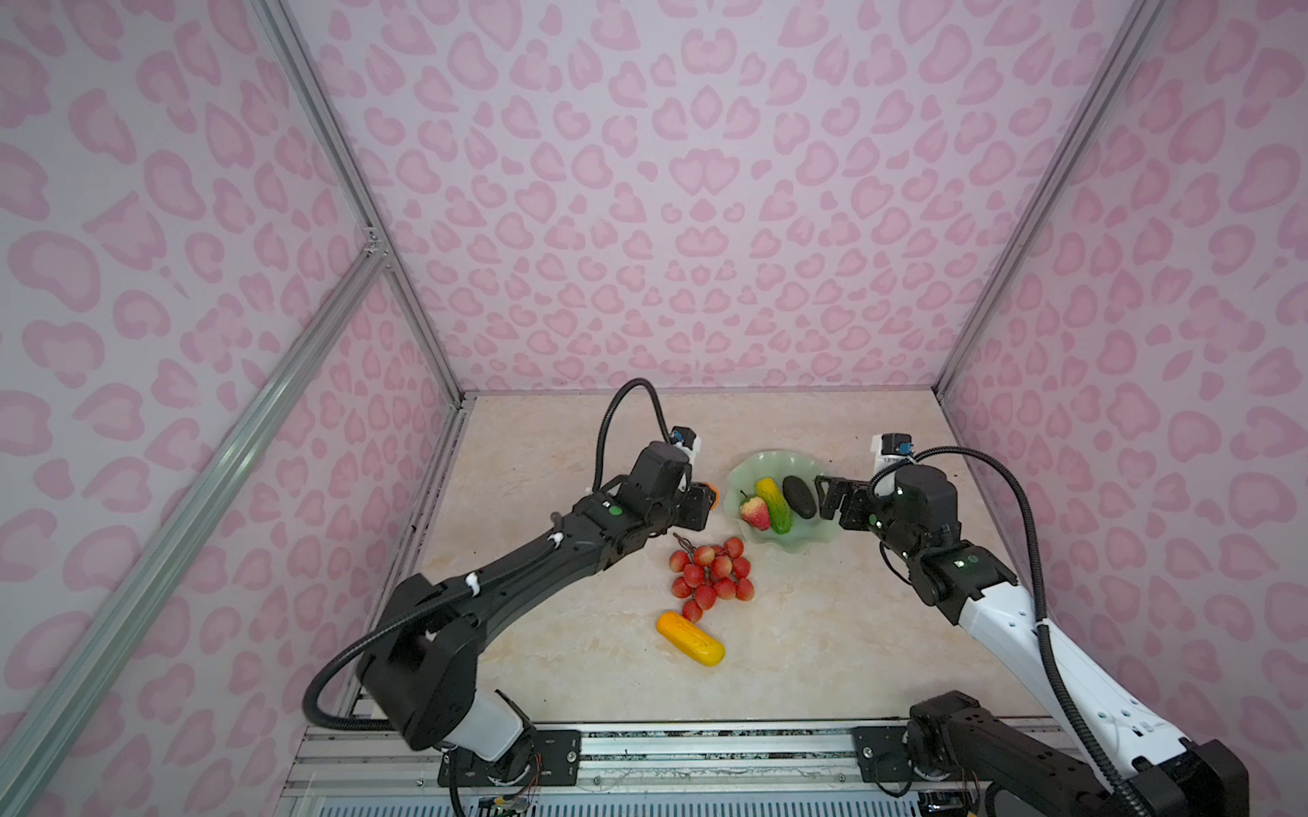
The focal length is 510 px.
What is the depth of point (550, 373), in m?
1.232
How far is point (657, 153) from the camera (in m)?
0.870
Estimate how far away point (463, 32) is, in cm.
74.1
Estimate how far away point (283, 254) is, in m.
0.747
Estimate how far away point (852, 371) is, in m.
1.235
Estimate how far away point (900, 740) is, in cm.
75.3
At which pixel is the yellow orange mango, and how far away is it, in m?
(689, 636), 0.829 m
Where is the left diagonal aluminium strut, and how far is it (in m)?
(153, 558), 0.531 m
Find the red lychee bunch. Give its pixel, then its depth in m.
(706, 574), 0.896 m
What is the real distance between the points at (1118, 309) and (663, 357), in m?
0.822
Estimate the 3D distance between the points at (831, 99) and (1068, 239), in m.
0.481
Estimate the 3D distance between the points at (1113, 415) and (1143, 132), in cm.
41.6
